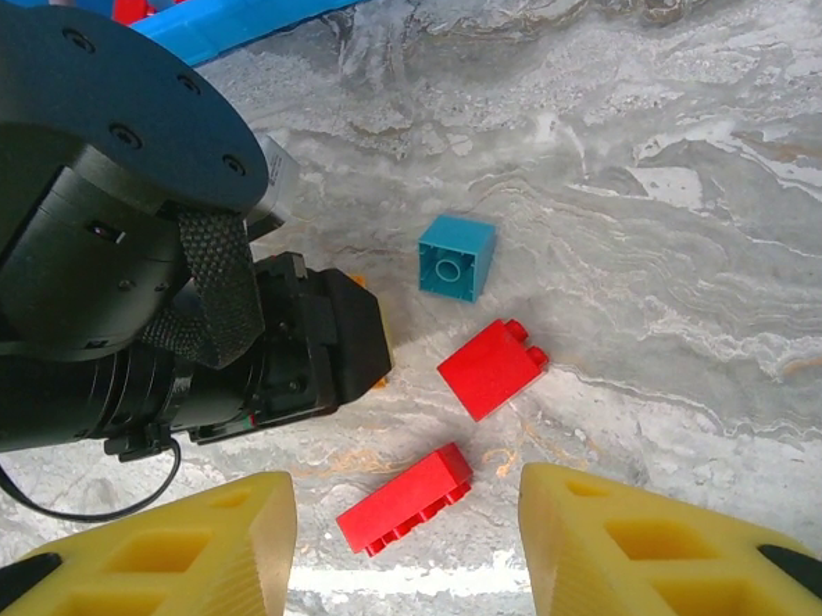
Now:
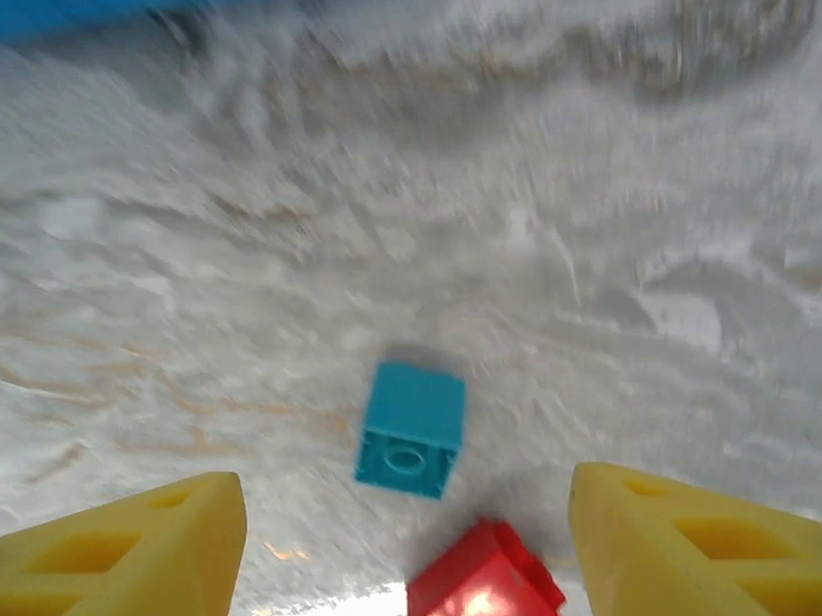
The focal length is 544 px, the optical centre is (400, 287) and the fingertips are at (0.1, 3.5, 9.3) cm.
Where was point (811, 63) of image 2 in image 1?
out of view
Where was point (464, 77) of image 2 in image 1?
[511, 29]
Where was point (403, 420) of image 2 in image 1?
[445, 239]
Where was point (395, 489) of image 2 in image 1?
[443, 294]
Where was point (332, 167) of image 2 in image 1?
[421, 98]
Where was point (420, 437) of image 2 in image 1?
[453, 248]
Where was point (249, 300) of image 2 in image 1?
[366, 184]
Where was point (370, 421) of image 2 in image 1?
[423, 238]
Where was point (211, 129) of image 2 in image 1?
[350, 83]
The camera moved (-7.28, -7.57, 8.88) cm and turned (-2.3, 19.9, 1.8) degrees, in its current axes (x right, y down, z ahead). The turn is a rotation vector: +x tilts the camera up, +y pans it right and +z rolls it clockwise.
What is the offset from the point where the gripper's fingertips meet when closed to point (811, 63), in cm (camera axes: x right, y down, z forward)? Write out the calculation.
In image 1: out of view, so can't triangulate
Estimated depth ≈ 21.1 cm
Right of the camera ≈ 16.2 cm
Down from the camera ≈ -8.8 cm
Offset = (right, down, depth) - fingertips = (16.2, -8.8, 21.1) - (0.1, 3.5, 9.3) = (16.1, -12.3, 11.8) cm
Between the fingers? no
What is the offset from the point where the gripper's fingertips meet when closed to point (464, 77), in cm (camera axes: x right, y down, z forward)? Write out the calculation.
In image 1: (511, 29)
Lens distortion: small
Corrected for the turn = (511, 29) rotated by (2.3, -19.9, -1.8) degrees = (312, 3)
Parallax in x = 312 - 464 = -152 px
Pixels from centre = 312 - 400 = -88 px
Depth = (focal length × move right - pixels from centre × move ahead) / parallax = (544 × (-7.28) - (-88) × 8.88) / (-152) = (-3960.32 - (-781.44)) / (-152) = -3178.88 / (-152) = 20.9 cm
Right of the camera = (x - centre x) × depth / focal length = (464 - 400) × 20.9 / 544 = 2.5 cm
Down from the camera = (y - centre y) × depth / focal length = (77 - 287) × 20.9 / 544 = -8.1 cm
Offset = (right, down, depth) - fingertips = (2.5, -8.1, 20.9) - (0.1, 3.5, 9.3) = (2.4, -11.6, 11.6) cm
Between the fingers? no
